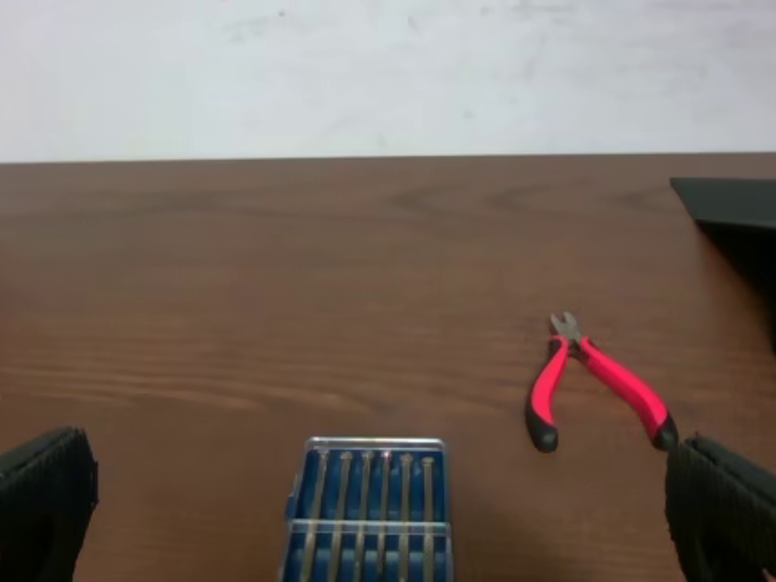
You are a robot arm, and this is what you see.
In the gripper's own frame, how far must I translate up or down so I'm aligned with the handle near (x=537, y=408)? 0.132 meters down
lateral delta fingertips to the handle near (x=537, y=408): 0.080 meters to the right
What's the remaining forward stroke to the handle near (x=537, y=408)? 0.167 meters
